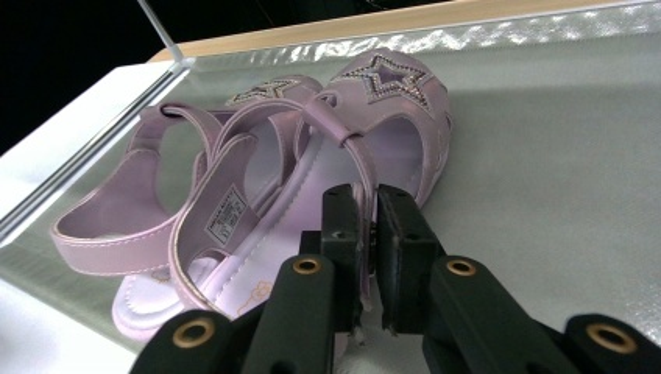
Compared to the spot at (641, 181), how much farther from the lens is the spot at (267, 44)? 8.3 inches.
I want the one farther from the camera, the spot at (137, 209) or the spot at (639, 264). The spot at (137, 209).
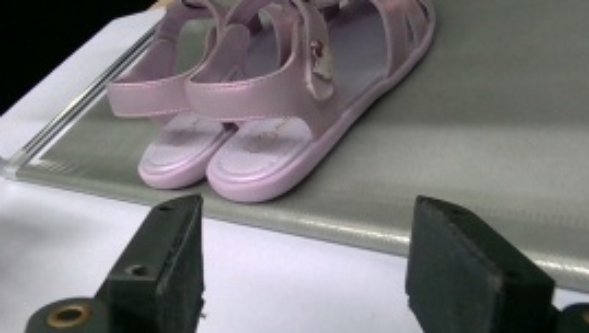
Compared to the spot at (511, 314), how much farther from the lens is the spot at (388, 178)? 5.4 inches.
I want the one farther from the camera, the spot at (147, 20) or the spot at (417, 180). The spot at (147, 20).
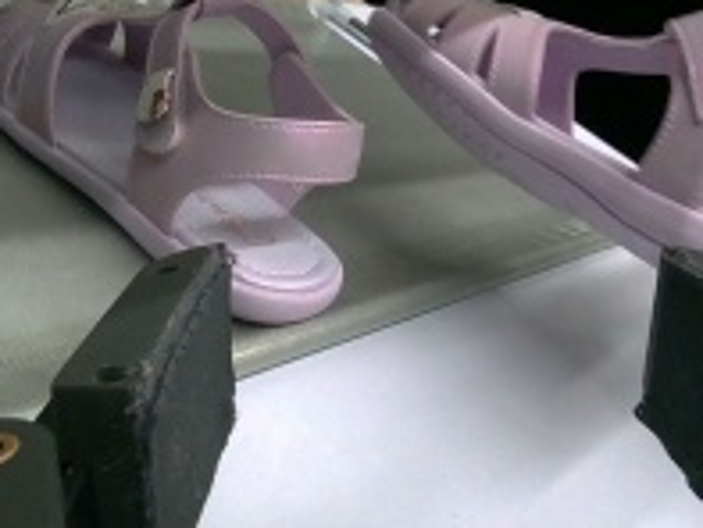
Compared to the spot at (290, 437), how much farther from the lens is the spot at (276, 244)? 1.3 inches.
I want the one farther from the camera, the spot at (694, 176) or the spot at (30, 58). The spot at (30, 58).
